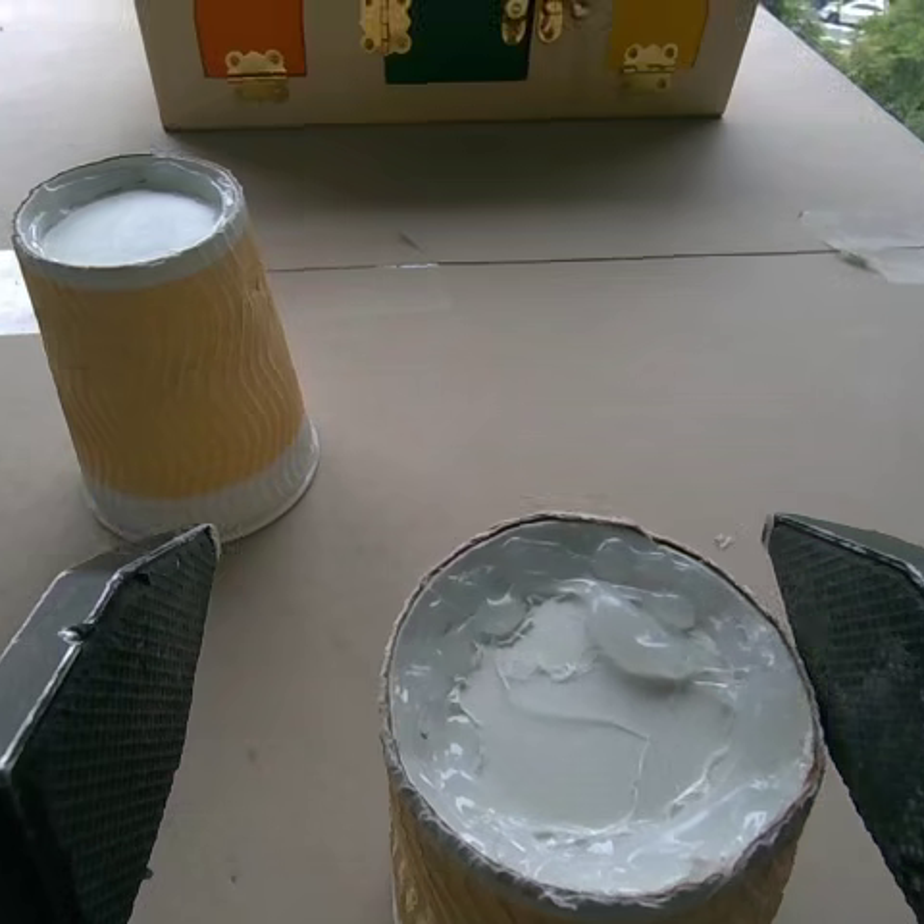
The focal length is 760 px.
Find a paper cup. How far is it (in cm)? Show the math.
Position in the image: (164, 341)
Opposite edges: (54, 382), (277, 317)
Size in the image = sqrt((277 - 54)^2 + (382 - 317)^2) = 232 px
Real size ≈ 5.8 cm
Depth = focal length * real size / size in the image = 760 * 5.8 / 232 = 19.0 cm
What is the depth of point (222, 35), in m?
0.360
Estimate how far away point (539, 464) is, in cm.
23.1
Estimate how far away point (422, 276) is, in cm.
30.0
